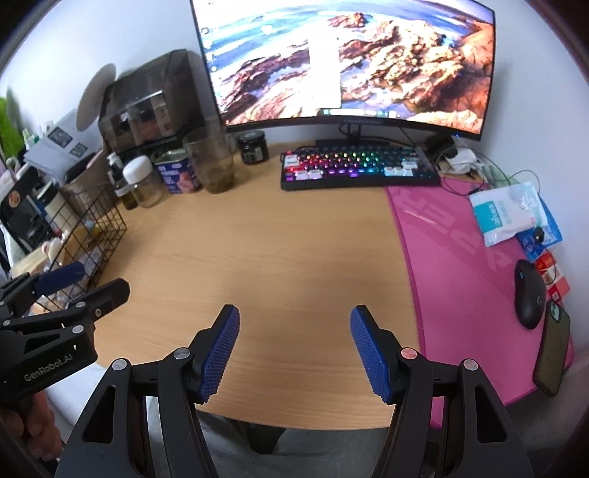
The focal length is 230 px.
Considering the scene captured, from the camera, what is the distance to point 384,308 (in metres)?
0.24

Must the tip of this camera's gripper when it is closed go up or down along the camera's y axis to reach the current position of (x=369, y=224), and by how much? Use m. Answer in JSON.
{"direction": "up", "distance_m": 0.072}

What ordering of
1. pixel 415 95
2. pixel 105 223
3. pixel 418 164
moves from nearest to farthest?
pixel 415 95 → pixel 418 164 → pixel 105 223

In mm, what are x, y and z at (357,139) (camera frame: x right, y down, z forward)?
(161, -270, 507)

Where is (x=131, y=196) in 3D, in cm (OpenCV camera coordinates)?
(-38.4, -12.0, 43.0)

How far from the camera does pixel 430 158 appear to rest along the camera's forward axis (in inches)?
17.25

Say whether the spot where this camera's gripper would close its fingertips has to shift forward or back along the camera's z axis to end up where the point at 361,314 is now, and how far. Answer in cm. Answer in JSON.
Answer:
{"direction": "back", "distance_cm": 2.4}

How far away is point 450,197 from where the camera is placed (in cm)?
35.1

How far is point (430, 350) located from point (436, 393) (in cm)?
17.7

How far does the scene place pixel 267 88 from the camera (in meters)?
0.33

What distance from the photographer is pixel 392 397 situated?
0.06 metres

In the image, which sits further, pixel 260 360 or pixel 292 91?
pixel 292 91

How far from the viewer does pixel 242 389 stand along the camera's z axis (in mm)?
200

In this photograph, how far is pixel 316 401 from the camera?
0.19 metres

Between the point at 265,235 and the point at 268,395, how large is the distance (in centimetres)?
22.3

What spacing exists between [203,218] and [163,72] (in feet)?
1.22

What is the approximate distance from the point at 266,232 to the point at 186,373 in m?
0.29

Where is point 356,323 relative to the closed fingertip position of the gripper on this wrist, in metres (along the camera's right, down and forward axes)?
(0.031, 0.002, -0.021)

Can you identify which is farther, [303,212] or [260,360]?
[303,212]

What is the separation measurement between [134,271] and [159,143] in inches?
11.96

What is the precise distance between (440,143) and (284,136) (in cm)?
40.3

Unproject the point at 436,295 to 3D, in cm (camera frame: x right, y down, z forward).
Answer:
(17.9, 6.0, 23.9)

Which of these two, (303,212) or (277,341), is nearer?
(277,341)

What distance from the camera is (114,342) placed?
23.5cm

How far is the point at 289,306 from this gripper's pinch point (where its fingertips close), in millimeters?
135

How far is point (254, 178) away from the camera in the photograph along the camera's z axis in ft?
1.48

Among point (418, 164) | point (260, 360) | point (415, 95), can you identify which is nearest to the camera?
point (260, 360)
